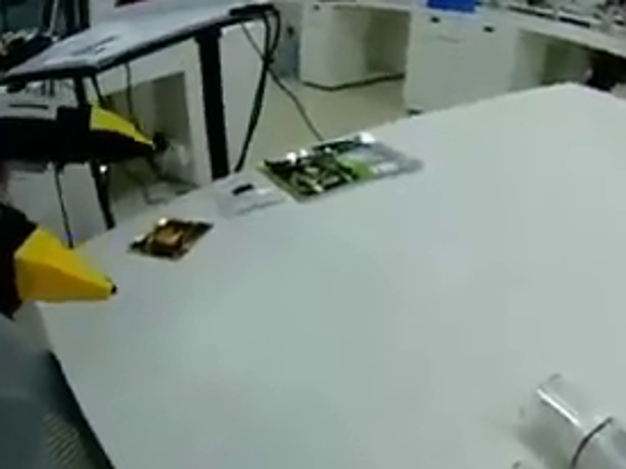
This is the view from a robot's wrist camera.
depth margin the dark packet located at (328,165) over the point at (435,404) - 11.6 in
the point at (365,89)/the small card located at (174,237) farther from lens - The point at (365,89)
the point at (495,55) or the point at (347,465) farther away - The point at (495,55)
